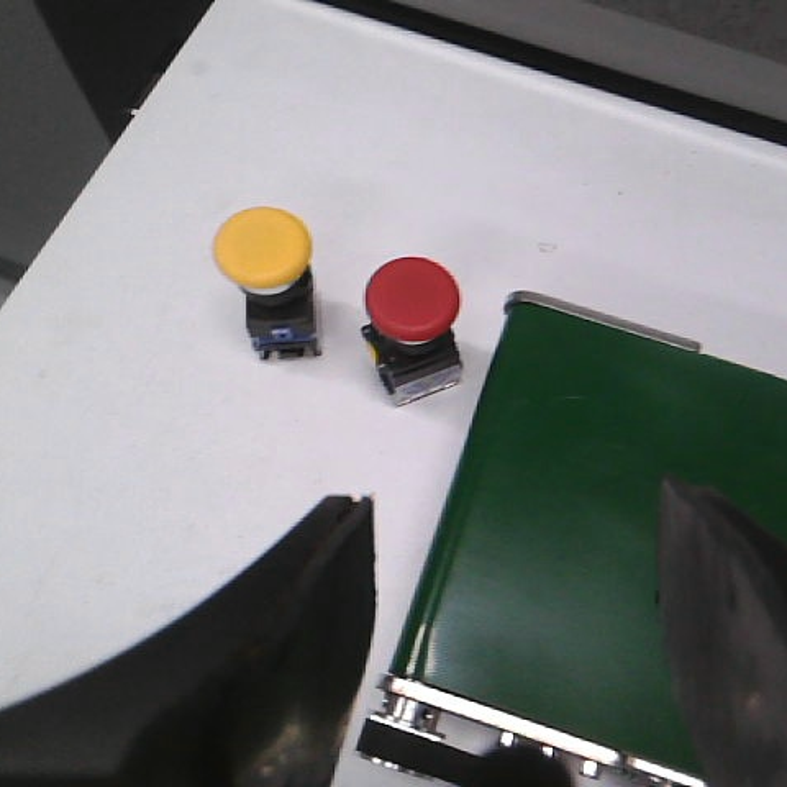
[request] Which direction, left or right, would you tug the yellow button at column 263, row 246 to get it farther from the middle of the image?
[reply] left
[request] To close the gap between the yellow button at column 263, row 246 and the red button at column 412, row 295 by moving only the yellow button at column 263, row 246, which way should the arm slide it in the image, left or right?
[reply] right
